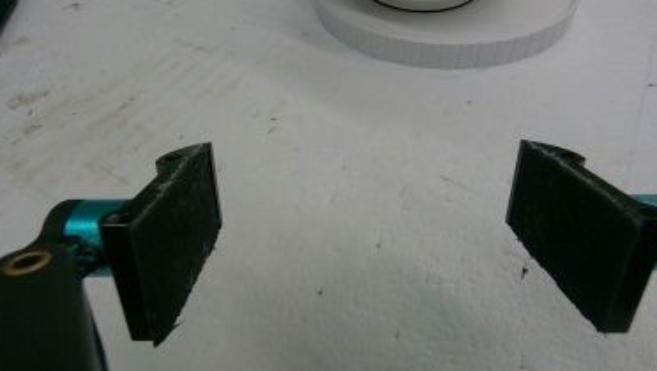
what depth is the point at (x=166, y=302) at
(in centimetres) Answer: 7.7 cm
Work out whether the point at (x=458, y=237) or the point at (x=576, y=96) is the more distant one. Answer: the point at (x=576, y=96)
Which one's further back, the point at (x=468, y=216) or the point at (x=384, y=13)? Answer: the point at (x=384, y=13)
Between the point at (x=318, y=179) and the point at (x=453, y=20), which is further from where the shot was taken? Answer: the point at (x=453, y=20)
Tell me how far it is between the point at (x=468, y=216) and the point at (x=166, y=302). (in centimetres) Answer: 11.2 cm
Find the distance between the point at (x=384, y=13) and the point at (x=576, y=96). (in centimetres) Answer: 11.4 cm
